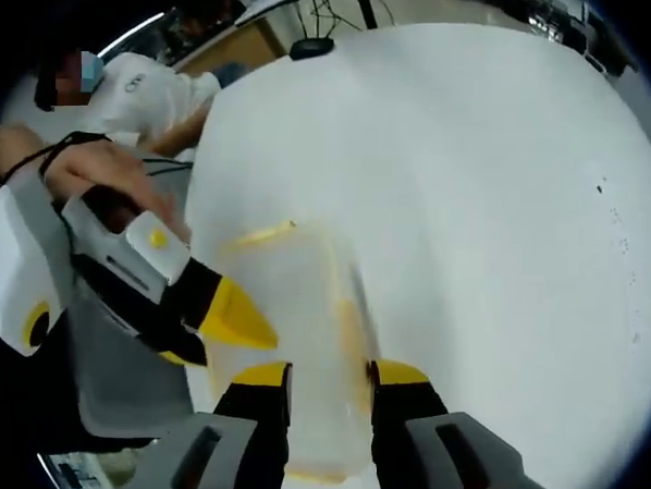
sensor-to-container at pixel [307, 312] distance	21.0 cm.
pixel [311, 365] depth	19.3 cm.
distance camera to pixel [358, 108]	26.6 cm.
pixel [366, 354] distance from lens	18.1 cm.
